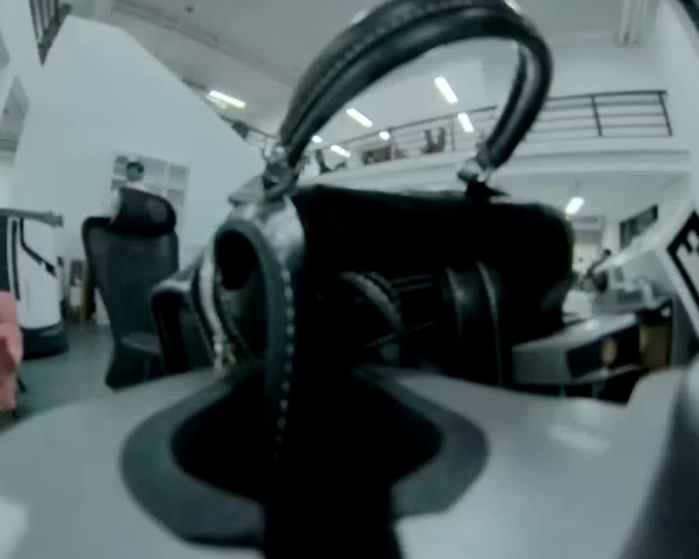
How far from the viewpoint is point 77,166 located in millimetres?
1481

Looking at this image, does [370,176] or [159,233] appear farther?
[370,176]

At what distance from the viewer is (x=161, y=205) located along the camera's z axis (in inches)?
32.77

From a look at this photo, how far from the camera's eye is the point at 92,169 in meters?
1.62

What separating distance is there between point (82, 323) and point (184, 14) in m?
5.86

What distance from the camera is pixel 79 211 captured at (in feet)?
5.22

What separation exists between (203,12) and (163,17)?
83.8cm

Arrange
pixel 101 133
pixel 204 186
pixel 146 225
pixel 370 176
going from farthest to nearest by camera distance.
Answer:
1. pixel 370 176
2. pixel 204 186
3. pixel 101 133
4. pixel 146 225

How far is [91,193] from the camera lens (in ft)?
5.43

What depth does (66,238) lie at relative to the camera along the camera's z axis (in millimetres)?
1516

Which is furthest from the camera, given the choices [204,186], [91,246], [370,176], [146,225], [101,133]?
[370,176]

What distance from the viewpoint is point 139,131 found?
1926 mm

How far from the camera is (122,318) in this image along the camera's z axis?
0.64 m

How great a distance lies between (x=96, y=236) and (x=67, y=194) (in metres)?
2.27

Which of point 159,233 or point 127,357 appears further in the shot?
point 159,233

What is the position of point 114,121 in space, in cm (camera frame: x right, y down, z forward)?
(-255.0, -168.7, 167.2)

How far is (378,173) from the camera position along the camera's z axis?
4.92 m

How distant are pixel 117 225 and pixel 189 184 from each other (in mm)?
2452

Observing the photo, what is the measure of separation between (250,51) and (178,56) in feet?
5.57

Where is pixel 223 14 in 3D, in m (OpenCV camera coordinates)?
(-2.254, -5.169, 2.863)

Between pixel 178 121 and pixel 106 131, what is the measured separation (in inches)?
36.01

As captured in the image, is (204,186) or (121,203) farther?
(204,186)

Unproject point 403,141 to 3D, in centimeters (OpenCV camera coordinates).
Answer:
(125.0, -287.7, 489.9)
